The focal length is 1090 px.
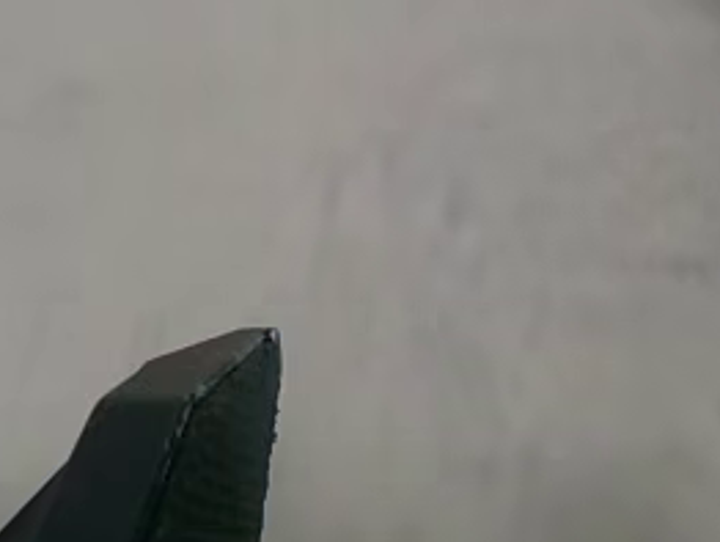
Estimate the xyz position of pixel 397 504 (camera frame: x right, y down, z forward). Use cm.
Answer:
(0.5, 3.2, 14.9)

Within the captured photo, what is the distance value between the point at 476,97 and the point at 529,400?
72mm

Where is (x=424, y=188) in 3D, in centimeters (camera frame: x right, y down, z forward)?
(1.2, -1.5, 19.6)

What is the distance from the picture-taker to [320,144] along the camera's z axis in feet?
0.66

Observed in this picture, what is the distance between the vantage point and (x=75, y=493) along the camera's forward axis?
7.1cm

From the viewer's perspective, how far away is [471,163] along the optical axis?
0.20 metres

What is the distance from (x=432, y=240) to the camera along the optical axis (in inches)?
7.38

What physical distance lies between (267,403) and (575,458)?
0.07m

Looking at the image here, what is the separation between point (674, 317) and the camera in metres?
0.18

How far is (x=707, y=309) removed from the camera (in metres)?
0.18

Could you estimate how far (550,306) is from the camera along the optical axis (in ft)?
0.58

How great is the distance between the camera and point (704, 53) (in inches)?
8.75

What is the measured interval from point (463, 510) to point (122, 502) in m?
0.09

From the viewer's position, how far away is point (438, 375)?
0.549 ft

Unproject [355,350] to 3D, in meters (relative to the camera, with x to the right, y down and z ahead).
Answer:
(0.000, 0.013, 0.170)
